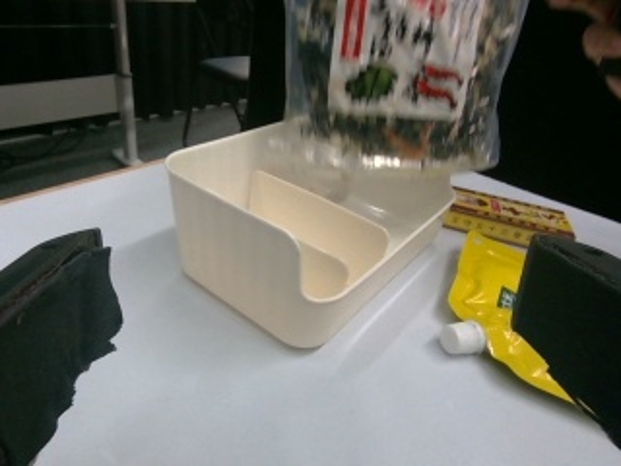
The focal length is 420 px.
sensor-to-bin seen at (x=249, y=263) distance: 24.9 centimetres
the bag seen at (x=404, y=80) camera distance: 30.1 centimetres
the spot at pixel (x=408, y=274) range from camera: 36.1 centimetres
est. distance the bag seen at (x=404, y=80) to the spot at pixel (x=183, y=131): 208.0 centimetres
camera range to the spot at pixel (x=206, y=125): 247.0 centimetres
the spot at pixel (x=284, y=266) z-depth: 23.0 centimetres
